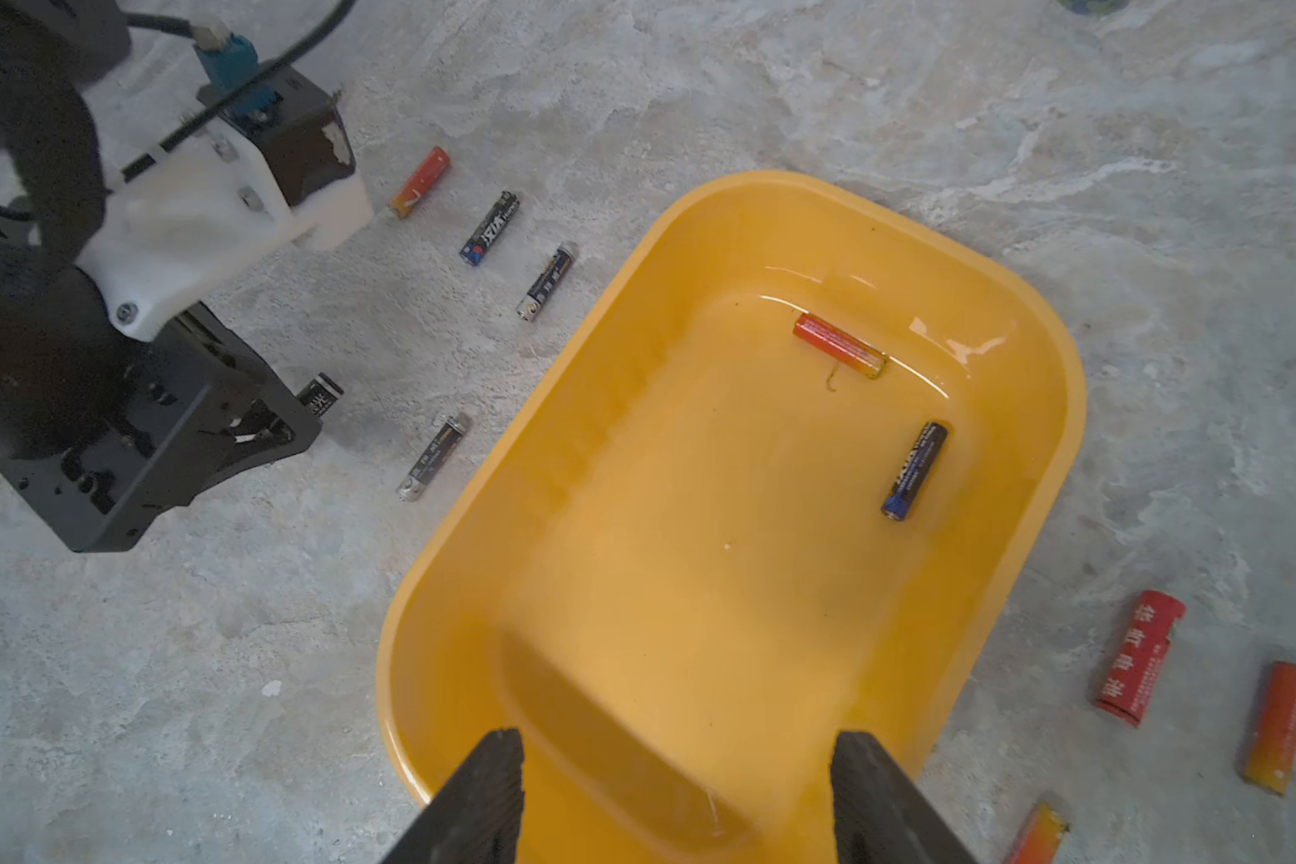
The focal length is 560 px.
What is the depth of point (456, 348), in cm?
30.5
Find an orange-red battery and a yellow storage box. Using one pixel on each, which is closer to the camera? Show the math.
Orange-red battery: pixel (840, 346), depth ≈ 25.8 cm
Yellow storage box: pixel (1060, 390), depth ≈ 18.9 cm
Comparison: 18.9 < 25.8
Answer: yellow storage box
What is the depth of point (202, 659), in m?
0.273
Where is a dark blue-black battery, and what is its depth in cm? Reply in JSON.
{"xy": [915, 470], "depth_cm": 23.8}
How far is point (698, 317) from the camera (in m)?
0.278
